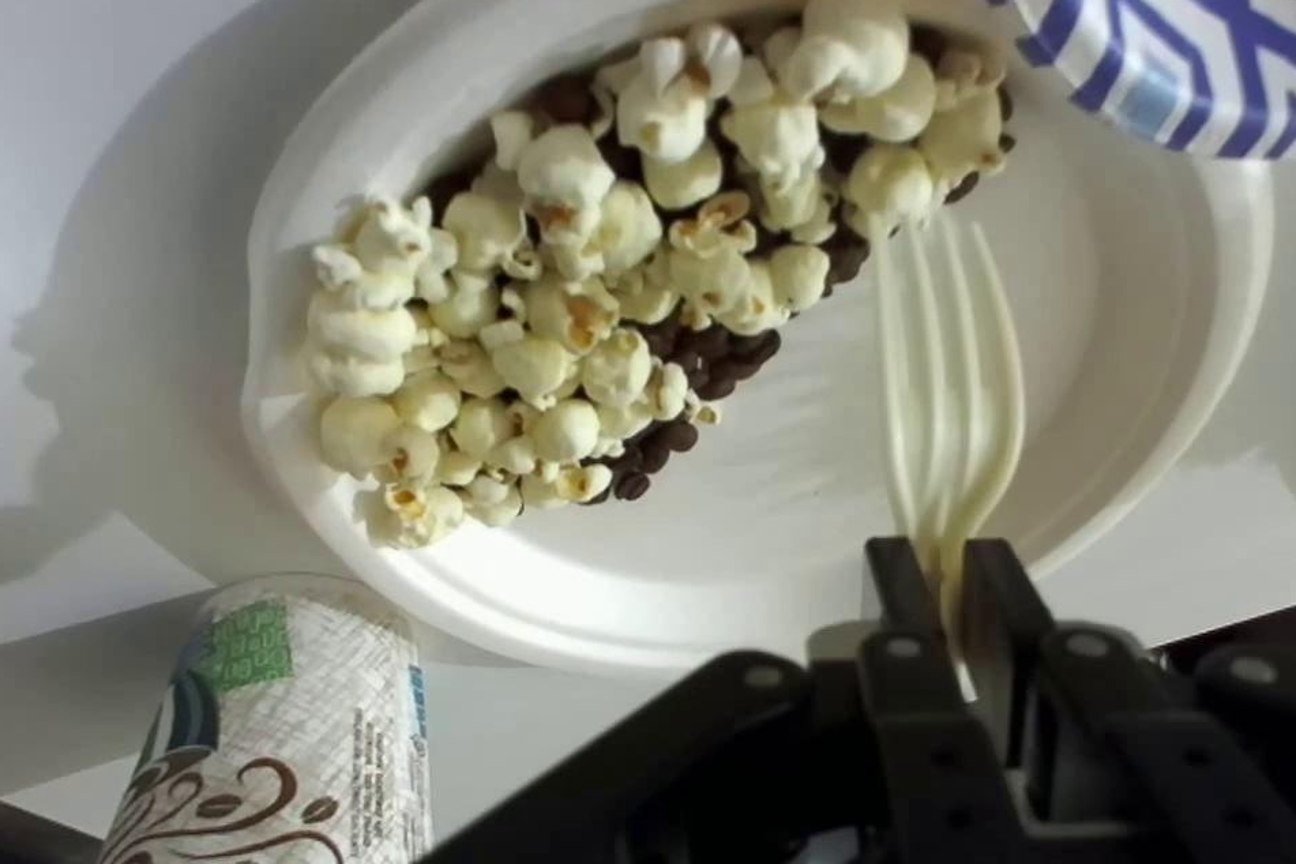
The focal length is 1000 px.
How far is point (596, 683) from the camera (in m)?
0.340
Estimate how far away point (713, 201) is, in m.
0.182
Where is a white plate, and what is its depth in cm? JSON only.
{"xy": [680, 575], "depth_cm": 29.3}
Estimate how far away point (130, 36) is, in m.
0.161
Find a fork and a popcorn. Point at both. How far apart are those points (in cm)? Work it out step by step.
Fork: at (947, 330), depth ≈ 17.9 cm
Popcorn: at (359, 419), depth ≈ 19.7 cm
Gap across the image ≈ 11.4 cm
Depth gap = 19.7 - 17.9 = 1.8 cm
Distance = sqrt(gap across the image^2 + depth gap^2) = sqrt(11.4^2 + 1.8^2) = 11.5 cm
